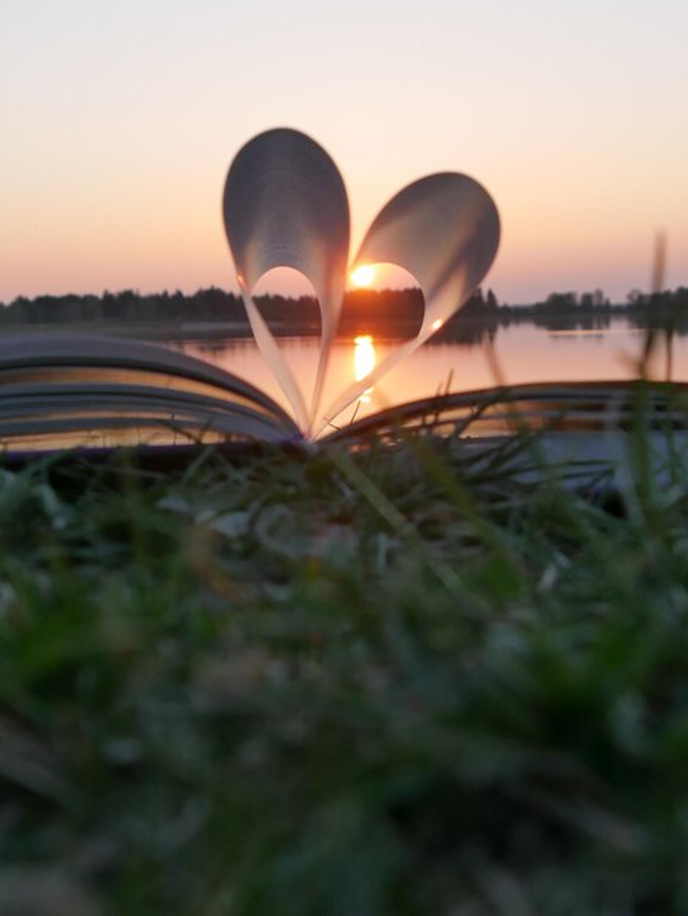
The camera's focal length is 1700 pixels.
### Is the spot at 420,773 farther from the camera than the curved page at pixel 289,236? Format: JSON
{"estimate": false}

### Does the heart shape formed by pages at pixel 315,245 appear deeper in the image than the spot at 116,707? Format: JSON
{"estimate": true}

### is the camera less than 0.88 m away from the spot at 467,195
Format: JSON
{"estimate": true}

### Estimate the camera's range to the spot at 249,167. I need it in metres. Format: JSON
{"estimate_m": 0.419}

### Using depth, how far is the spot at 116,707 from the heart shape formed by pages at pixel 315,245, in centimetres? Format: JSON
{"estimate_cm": 22.1}

